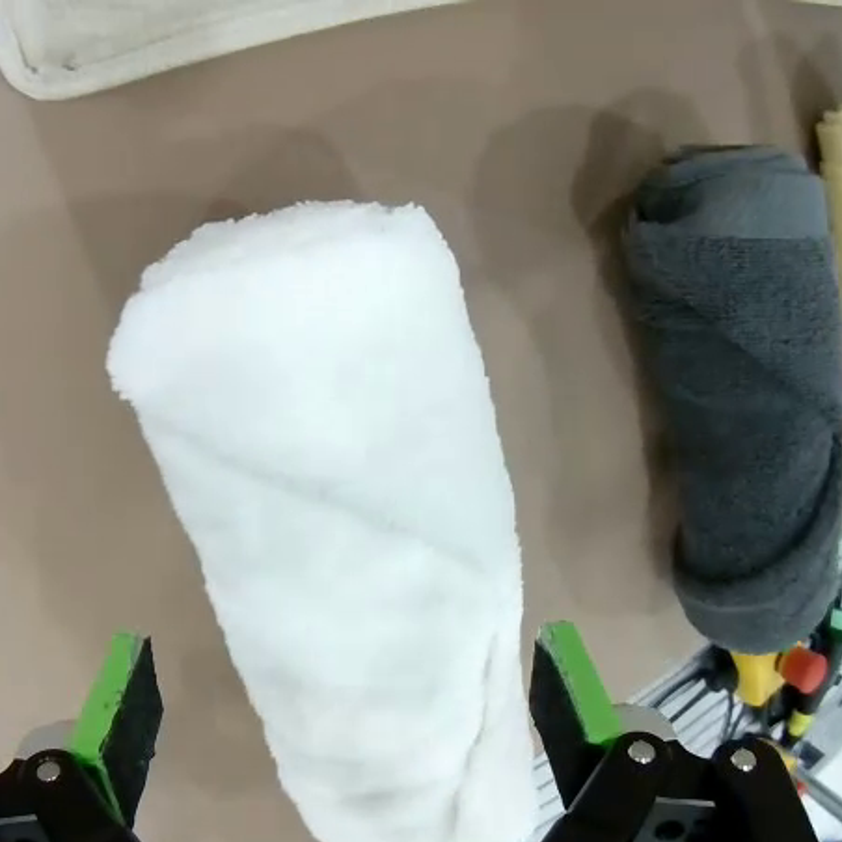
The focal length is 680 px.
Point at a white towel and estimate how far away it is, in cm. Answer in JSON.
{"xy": [336, 524], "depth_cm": 14.9}
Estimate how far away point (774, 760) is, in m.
0.084
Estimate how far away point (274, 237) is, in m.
0.135
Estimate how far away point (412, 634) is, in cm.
16.2
